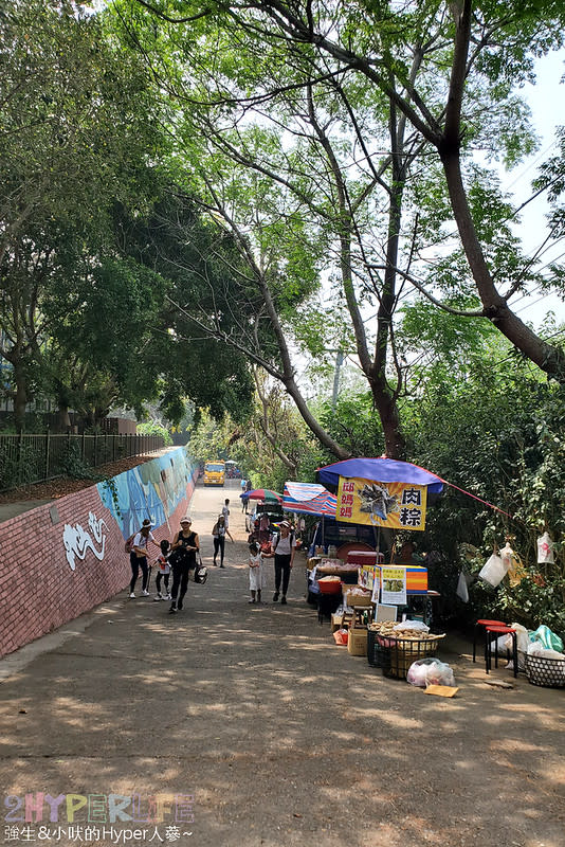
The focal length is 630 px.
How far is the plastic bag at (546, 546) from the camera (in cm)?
781.6
